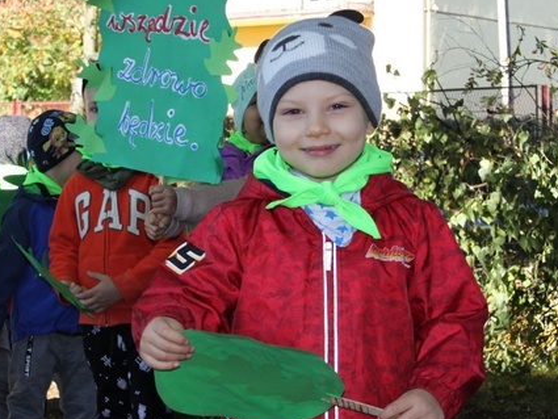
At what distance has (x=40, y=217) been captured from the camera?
220 inches

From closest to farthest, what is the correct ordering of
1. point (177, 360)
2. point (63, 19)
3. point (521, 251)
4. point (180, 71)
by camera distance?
1. point (177, 360)
2. point (180, 71)
3. point (521, 251)
4. point (63, 19)

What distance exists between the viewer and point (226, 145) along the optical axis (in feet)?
17.6

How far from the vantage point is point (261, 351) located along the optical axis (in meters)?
2.58

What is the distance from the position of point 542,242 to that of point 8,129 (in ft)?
14.0

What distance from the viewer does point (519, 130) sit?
7.80m

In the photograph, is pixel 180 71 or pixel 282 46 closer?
pixel 282 46

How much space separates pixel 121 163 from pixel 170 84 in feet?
1.04

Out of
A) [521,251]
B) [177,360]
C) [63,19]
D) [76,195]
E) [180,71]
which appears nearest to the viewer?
[177,360]

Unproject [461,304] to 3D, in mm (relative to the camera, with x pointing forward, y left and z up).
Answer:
(2852, -414, -215)

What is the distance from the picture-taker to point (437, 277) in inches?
113

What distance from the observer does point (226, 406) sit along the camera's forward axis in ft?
8.64

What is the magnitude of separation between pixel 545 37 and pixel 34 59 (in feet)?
36.4

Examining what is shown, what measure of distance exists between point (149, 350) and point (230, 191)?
208 centimetres

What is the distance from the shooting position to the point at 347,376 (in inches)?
109

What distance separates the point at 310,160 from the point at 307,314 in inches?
14.6

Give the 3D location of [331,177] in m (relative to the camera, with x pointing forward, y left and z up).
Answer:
(2.95, -0.12, 0.07)

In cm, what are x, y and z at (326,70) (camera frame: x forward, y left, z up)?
(290, -11, 32)

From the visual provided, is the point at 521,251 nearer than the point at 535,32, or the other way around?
the point at 521,251

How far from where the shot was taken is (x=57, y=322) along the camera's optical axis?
5444 mm

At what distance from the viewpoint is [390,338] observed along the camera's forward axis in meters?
2.83

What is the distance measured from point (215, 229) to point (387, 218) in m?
0.40

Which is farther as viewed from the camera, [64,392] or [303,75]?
[64,392]
